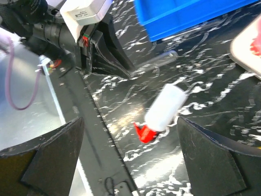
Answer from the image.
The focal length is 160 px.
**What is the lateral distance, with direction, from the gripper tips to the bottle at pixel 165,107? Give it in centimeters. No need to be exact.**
Estimate: 8 cm to the right.

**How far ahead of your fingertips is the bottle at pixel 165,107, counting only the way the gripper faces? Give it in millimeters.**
Estimated 137 mm.

